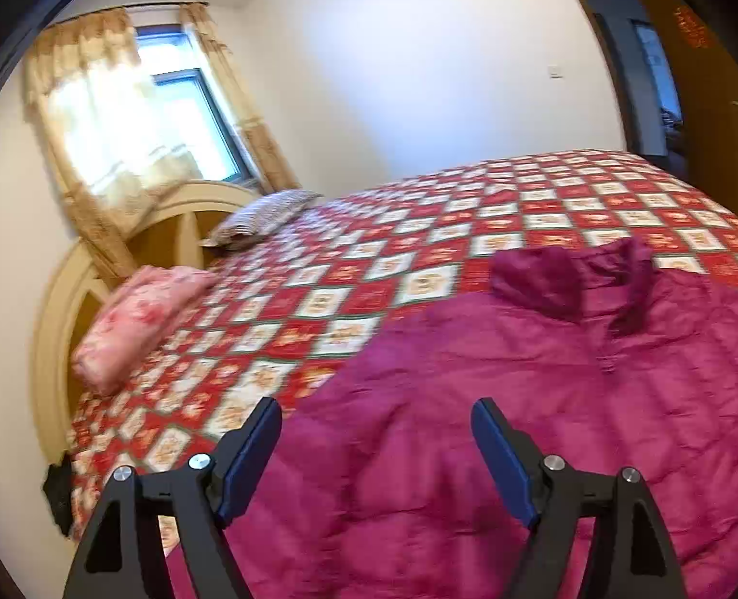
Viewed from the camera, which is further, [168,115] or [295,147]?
[295,147]

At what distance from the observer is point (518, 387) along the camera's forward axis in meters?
0.19

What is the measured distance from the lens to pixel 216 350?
519 millimetres

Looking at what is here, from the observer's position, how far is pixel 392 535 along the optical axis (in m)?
0.12

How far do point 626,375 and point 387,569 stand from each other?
218mm

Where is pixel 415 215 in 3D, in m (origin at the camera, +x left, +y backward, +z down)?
(-0.116, -0.720, -0.211)

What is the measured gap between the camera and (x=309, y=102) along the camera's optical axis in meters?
1.88

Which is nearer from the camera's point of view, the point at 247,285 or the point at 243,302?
the point at 243,302

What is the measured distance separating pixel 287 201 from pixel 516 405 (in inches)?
59.40

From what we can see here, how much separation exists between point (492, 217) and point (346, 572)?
59.0cm

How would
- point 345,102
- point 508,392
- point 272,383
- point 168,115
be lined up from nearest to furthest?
point 508,392
point 272,383
point 168,115
point 345,102

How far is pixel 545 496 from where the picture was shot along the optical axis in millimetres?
54

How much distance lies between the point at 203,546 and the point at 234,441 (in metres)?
0.04

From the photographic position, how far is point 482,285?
0.36 metres

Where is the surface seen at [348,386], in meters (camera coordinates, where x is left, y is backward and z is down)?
(0.018, -0.249, 0.075)

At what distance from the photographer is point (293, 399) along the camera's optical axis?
32.6 cm

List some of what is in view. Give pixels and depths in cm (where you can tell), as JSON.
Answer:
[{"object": "pink floral pillow", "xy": [135, 322], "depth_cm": 64.8}, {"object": "magenta quilted puffer jacket", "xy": [516, 423]}, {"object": "curtained window", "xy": [145, 125]}, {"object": "cream headboard", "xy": [63, 327]}]

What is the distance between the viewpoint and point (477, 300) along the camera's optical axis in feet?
0.97
